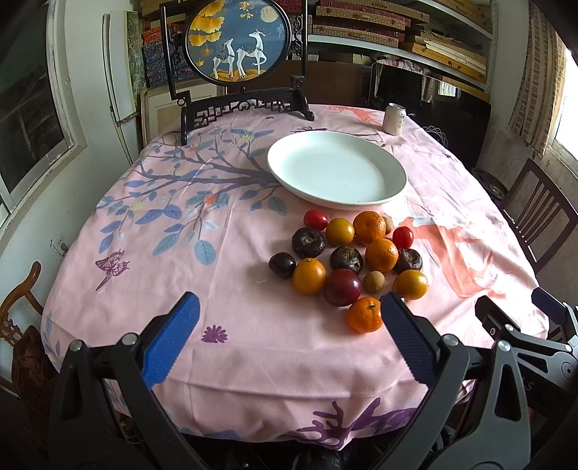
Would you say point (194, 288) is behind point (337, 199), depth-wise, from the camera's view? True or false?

false

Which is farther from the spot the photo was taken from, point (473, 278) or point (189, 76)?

point (189, 76)

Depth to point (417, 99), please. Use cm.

194.2 cm

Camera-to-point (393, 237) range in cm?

27.9 cm

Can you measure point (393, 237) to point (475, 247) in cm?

17.0 cm

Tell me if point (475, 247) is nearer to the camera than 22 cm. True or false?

false

